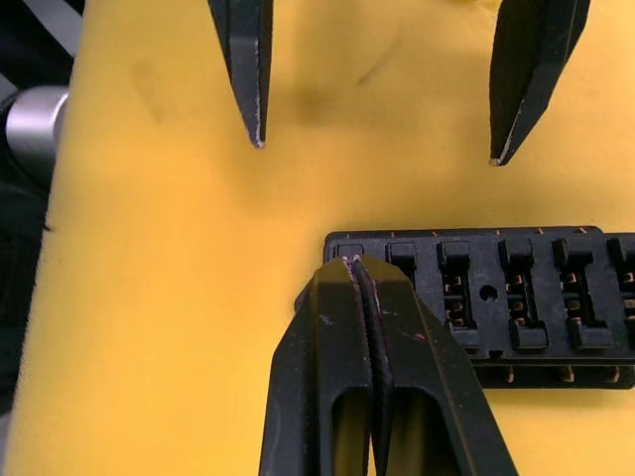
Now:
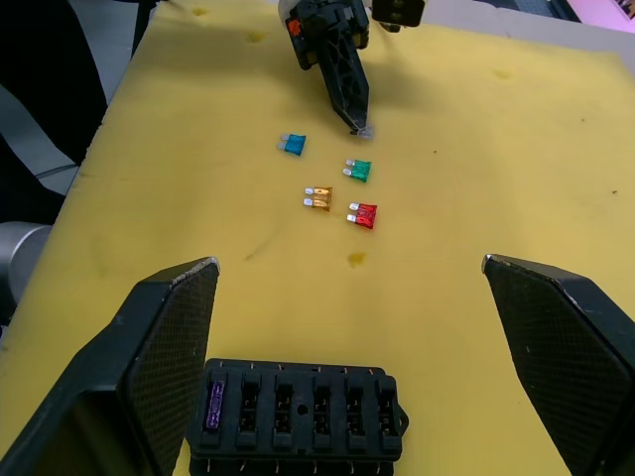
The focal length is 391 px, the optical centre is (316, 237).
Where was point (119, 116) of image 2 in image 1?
out of view
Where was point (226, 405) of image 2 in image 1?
hidden
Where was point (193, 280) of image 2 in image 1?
on the gripper
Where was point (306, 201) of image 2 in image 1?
out of view
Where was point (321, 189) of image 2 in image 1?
out of view
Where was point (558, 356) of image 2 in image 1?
on the gripper
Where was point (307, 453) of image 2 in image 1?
[503, 356]
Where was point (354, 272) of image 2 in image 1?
hidden
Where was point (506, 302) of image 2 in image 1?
on the gripper
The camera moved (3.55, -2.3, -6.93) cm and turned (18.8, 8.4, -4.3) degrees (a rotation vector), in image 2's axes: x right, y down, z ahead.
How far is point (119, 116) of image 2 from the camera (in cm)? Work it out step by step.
Match in image 1: out of view, so can't triangulate
Estimated depth ≈ 29.8 cm
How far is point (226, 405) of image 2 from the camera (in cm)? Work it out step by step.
Match in image 1: hidden, so can't triangulate
Estimated depth ≈ 16.7 cm
